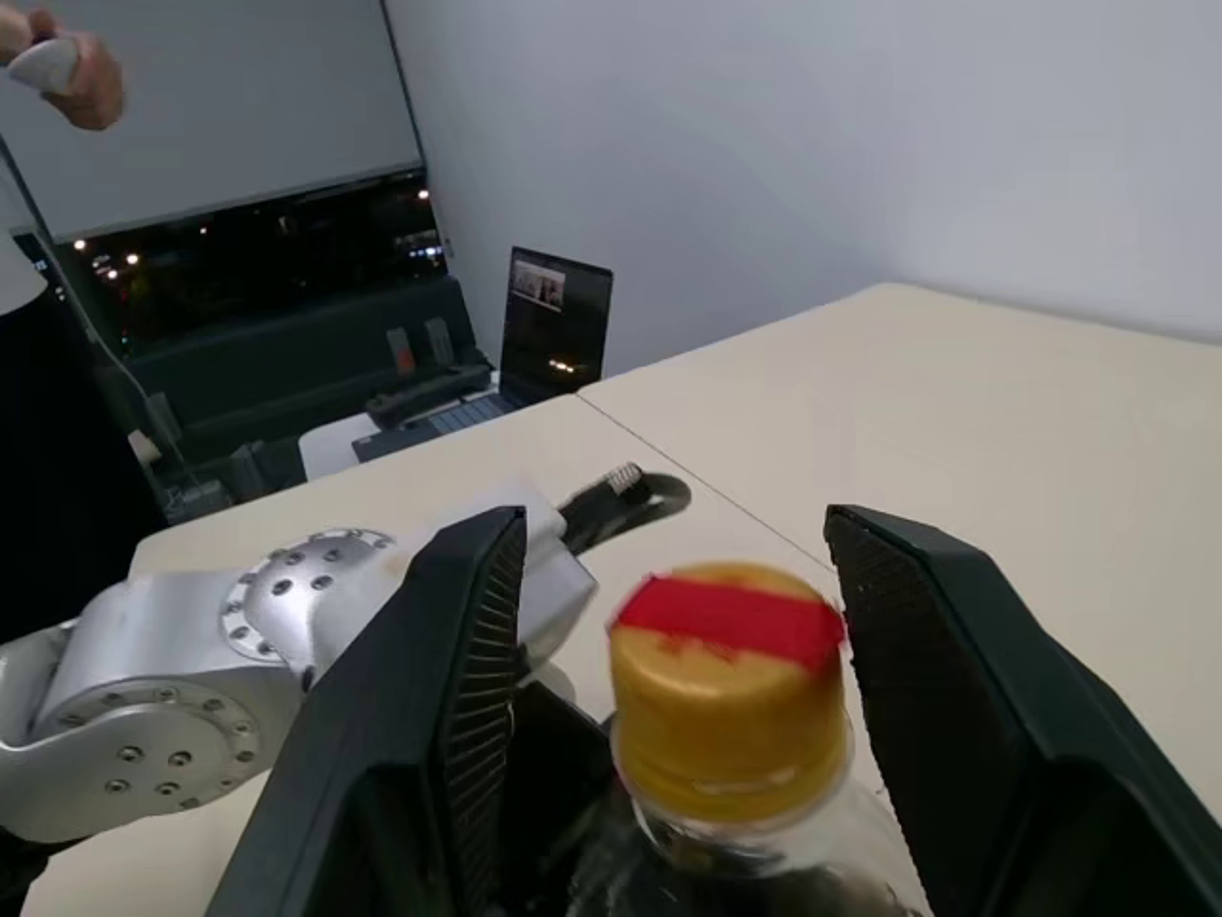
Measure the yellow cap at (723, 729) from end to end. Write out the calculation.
Physical span ≈ 2.5 cm
Endpoints: (620, 715), (845, 747)
Span in pixels = √((845 - 620)² + (747 - 715)²) = 227 px
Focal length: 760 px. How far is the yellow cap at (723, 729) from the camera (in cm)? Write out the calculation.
Distance = focal length × physical span / span in pixels = 760 × 2.5 / 227 = 8.4 cm
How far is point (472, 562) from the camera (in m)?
0.079
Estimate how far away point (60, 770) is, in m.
0.193
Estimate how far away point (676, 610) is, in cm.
8.9
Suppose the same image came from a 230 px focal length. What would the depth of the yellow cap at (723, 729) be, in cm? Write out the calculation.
Distance = focal length × physical span / span in pixels = 230 × 2.5 / 227 = 2.5 cm
